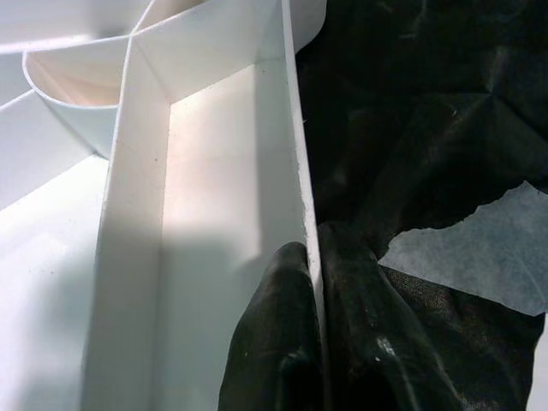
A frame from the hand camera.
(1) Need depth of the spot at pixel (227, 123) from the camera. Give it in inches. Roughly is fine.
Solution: 7in
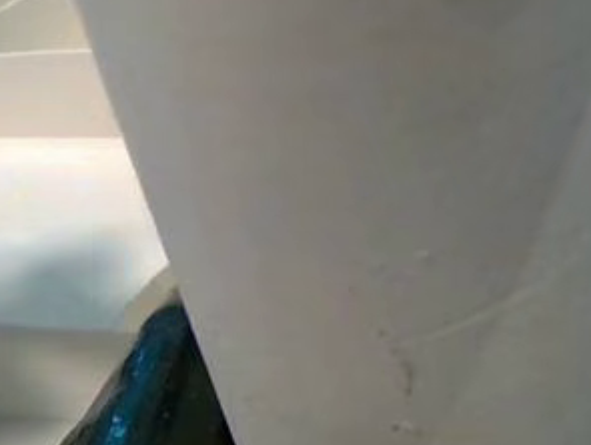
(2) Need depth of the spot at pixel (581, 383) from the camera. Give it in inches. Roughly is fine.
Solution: 2in
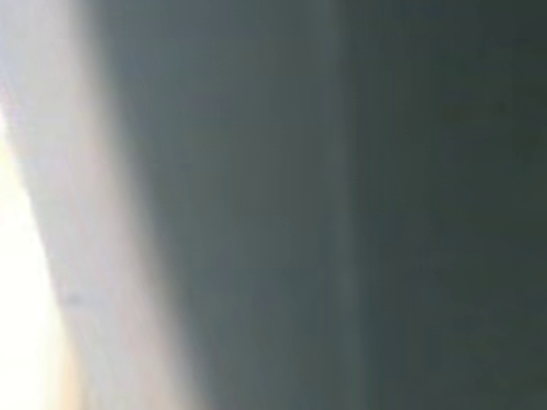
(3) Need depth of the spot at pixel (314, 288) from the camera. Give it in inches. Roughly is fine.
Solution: 2in
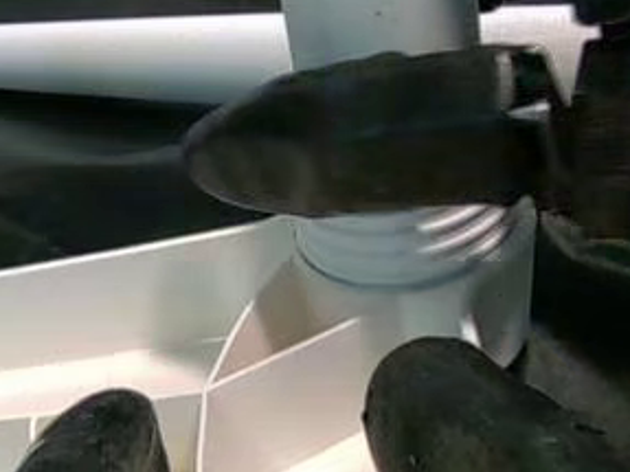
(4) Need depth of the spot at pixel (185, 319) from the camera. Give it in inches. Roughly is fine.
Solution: 9in
